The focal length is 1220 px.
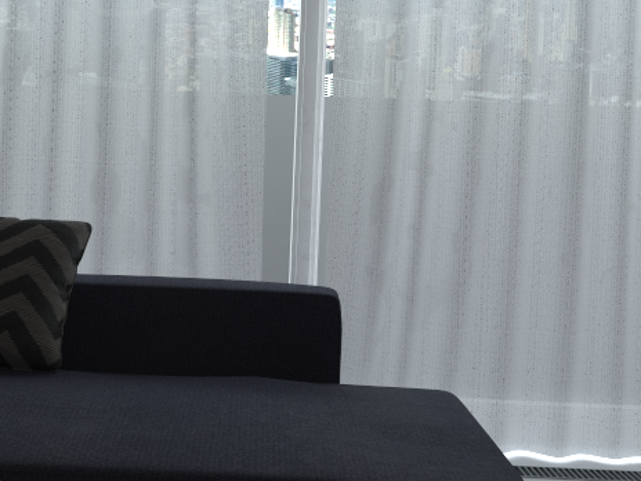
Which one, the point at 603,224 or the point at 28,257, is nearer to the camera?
the point at 28,257

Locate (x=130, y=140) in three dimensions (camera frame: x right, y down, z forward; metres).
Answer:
(-0.54, -0.28, 3.42)

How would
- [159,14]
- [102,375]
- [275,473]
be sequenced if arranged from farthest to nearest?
[159,14], [102,375], [275,473]

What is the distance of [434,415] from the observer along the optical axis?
247 centimetres

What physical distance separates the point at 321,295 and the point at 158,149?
83 centimetres

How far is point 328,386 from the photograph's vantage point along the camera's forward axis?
2.64m

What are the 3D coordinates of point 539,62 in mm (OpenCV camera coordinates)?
(598, -489, 3403)

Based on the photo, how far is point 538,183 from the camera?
3439 millimetres

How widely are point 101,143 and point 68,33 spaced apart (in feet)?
1.06

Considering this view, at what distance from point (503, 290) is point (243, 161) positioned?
2.62ft

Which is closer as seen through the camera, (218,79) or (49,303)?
(49,303)

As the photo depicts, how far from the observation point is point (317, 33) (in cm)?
347

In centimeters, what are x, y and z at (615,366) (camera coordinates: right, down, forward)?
(80, 34, 343)

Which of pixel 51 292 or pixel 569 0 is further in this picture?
pixel 569 0

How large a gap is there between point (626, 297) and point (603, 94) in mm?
560

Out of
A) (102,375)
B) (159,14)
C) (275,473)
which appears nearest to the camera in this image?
(275,473)

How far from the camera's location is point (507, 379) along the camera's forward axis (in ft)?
11.2

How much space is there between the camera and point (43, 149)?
11.1 feet

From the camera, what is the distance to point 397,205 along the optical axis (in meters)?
3.41

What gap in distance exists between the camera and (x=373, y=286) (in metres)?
3.37

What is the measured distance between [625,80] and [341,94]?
766 millimetres

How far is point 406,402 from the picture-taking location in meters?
2.58

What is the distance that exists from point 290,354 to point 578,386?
1023 millimetres
